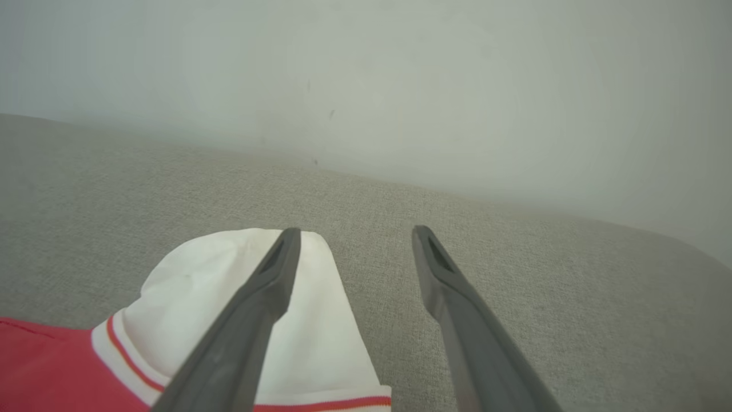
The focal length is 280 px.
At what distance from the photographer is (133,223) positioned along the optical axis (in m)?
0.209

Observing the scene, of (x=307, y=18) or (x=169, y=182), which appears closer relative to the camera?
(x=169, y=182)

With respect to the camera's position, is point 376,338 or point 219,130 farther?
point 219,130

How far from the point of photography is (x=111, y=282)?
0.565 ft

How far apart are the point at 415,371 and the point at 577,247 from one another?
19.6 centimetres

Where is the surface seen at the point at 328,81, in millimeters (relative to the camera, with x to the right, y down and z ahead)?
(-53, -199, 381)

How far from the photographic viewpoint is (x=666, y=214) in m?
0.379

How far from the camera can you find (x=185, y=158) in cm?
28.3

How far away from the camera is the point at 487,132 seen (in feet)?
1.226

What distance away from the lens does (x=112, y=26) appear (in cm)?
39.3

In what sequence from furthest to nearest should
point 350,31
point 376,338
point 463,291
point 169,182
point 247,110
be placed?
point 247,110 > point 350,31 > point 169,182 > point 376,338 > point 463,291

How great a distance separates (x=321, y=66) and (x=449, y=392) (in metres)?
0.389

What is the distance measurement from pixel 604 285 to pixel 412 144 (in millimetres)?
283

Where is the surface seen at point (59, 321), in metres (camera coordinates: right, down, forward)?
(-0.177, 0.055, 0.152)

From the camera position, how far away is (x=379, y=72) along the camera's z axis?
35.9 centimetres

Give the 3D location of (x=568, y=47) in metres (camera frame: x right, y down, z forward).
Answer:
(0.217, -0.195, 0.294)

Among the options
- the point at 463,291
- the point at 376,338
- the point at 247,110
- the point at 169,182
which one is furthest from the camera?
the point at 247,110

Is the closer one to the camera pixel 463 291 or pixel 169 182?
pixel 463 291

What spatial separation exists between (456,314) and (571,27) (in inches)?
14.33

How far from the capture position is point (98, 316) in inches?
6.18

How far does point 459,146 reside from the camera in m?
0.395

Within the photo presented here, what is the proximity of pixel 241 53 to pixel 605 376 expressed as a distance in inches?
20.02

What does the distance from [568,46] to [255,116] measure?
0.419 meters
